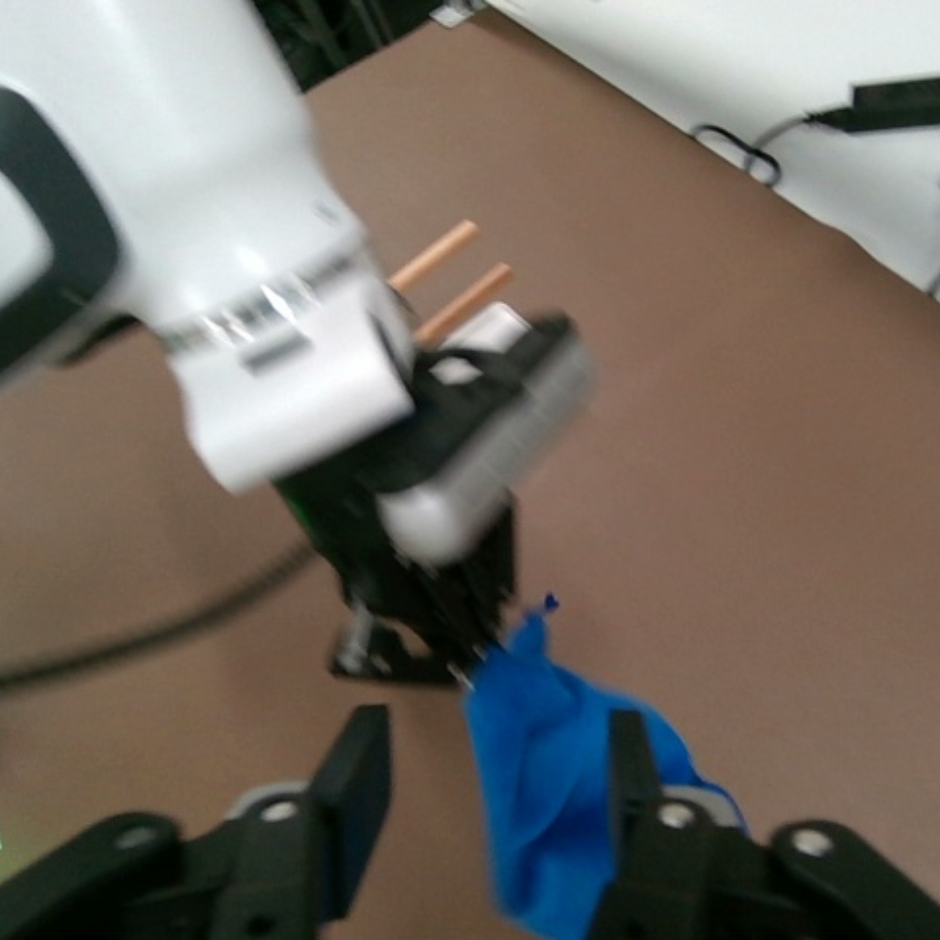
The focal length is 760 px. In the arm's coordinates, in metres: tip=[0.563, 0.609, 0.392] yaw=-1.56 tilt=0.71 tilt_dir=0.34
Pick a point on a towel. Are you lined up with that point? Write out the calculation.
Towel: at (549, 782)
Spot straight below the gripper: (695, 870)
Error right in the picture ≈ -0.022 m
Error up in the picture ≈ 0.012 m
Picture right, in the arm's axes = (cos(yaw), sin(yaw)) = (cos(-1.56), sin(-1.56)) = (0.011, -1.000)
Picture up, in the arm's axes = (-sin(yaw), cos(yaw)) = (1.000, 0.011)
Move = error right × picture right + error up × picture up = -0.022 × (0.011, -1.000) + 0.012 × (1.000, 0.011) = (0.012, 0.022) m
Target = tip + move = (0.563, 0.609) + (0.012, 0.022) = (0.575, 0.631) m
Distance to move = √(0.012² + 0.022²) = 0.025 m
Lined up (within 0.02 m)? 0.025 ≥ 0.02, so no
